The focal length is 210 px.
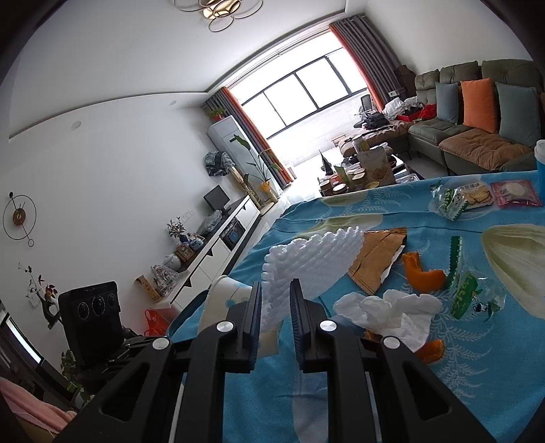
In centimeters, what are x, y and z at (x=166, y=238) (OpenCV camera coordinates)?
(-122.8, 3.8, 216.4)

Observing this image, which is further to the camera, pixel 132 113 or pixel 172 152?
pixel 172 152

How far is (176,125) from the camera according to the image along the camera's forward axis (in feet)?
9.213

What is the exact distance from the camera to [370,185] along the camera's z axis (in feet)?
3.027

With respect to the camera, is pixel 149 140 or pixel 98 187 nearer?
pixel 98 187

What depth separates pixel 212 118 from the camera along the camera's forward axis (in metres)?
3.383

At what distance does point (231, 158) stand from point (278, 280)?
3.638 metres

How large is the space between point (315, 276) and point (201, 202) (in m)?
2.955

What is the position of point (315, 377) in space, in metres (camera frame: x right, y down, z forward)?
(0.039, 0.134, 0.162)

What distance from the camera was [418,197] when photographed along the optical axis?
0.925 feet

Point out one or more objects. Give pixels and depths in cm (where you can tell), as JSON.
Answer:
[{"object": "crumpled tissue", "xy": [392, 314], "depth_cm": 14.7}, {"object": "cracker packet", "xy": [460, 199]}, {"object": "cup", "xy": [221, 300], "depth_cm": 19.2}, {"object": "brown wrapper", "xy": [378, 259], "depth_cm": 22.4}, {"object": "white foam fruit net", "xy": [317, 259]}, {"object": "pink packet", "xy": [516, 193]}]

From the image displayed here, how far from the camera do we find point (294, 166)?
15.666 feet

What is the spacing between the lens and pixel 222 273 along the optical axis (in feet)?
7.278

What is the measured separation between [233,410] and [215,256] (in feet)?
7.053

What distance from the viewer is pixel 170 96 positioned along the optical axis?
2.343m

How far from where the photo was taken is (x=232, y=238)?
255.3cm

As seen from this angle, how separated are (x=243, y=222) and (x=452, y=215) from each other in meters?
2.764

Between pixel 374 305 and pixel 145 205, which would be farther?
pixel 145 205
